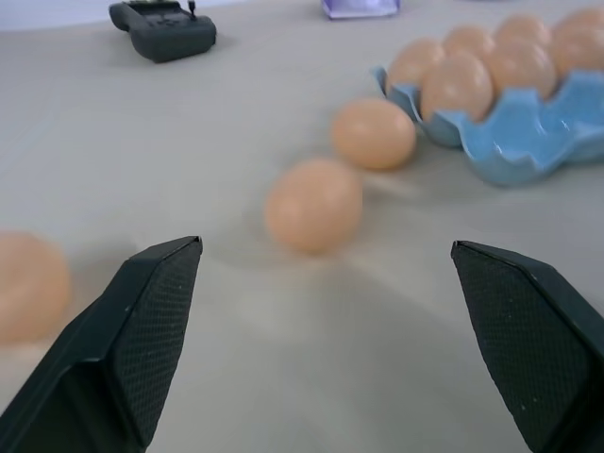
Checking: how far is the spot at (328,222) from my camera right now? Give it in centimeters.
15.8
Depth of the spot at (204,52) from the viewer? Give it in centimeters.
45.1
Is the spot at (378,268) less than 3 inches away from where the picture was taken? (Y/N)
N
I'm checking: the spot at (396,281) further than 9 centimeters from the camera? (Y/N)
Y
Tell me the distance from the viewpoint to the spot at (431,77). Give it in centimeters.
21.9
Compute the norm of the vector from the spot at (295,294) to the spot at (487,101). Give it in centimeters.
15.7
